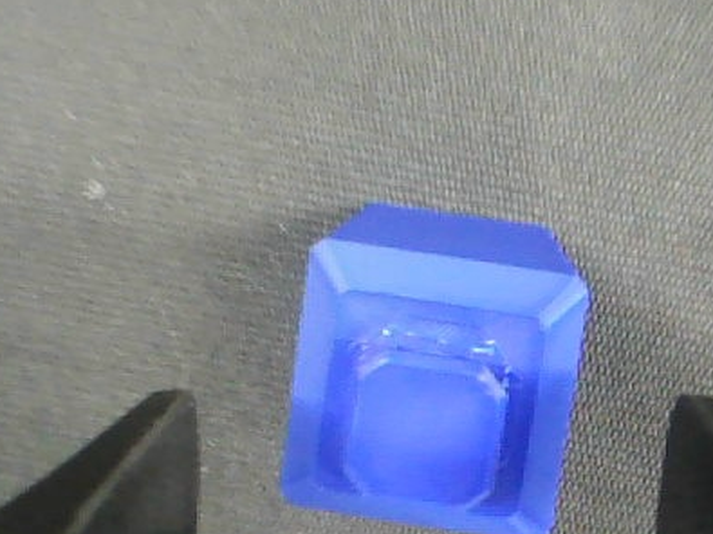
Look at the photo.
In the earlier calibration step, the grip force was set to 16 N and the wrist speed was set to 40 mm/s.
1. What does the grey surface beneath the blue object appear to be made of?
Woven fabric
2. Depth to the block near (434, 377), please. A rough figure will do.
13 cm
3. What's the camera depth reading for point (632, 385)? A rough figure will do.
21 cm
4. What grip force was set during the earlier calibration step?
16 N
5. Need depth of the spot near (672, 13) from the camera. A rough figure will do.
20 cm
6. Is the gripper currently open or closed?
The gripper is open.
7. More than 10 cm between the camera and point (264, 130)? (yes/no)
Yes
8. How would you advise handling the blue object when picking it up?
Grip it gently by opposite outer sides
